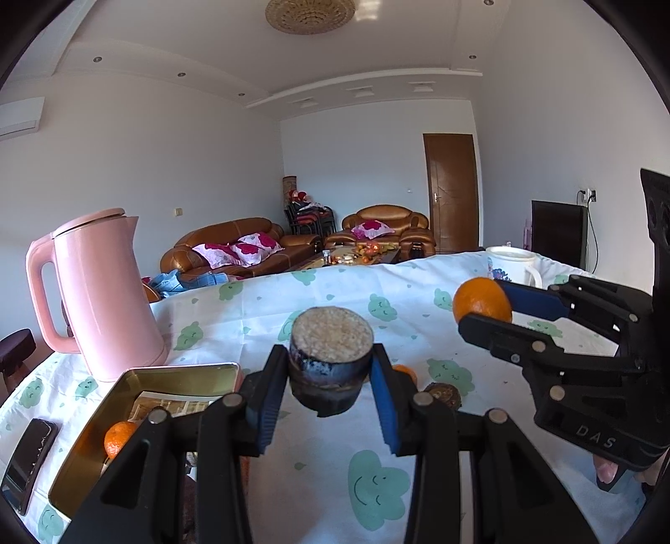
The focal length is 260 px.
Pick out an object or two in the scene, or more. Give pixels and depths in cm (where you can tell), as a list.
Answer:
- dark cut stub (331,356): 9.8 cm
- small orange (119,437)
- tabletop (335,292): 43.1 cm

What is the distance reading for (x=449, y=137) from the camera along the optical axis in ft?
11.22

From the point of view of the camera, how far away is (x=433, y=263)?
0.47 metres

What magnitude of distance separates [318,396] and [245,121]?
4378mm

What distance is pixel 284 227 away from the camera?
14.356ft

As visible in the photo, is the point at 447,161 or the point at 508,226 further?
the point at 447,161

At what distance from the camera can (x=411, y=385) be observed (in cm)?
8.6

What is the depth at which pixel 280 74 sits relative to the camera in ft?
8.42

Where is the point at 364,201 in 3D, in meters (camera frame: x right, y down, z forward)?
(0.633, -1.452, 4.195)

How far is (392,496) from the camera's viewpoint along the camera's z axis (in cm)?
12.6

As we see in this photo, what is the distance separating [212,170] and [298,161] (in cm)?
192.1

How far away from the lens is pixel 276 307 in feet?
1.33

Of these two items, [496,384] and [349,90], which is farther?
[349,90]

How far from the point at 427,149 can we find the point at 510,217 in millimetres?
1867

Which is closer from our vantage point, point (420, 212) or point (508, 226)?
point (508, 226)

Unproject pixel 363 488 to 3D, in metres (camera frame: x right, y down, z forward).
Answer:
(0.025, 0.141, 0.136)

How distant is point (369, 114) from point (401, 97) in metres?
0.66

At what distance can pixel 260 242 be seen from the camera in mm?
2960
